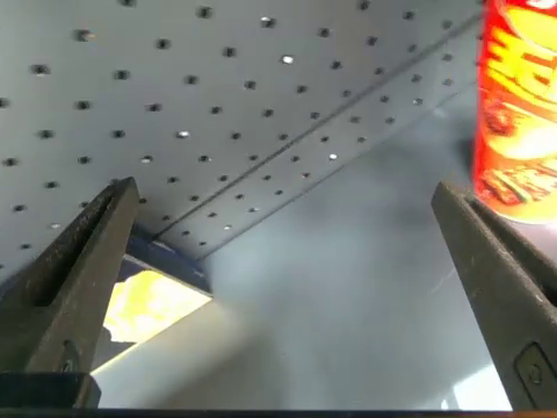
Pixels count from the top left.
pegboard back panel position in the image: (x=116, y=94)
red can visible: Yes
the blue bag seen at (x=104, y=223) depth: Not found
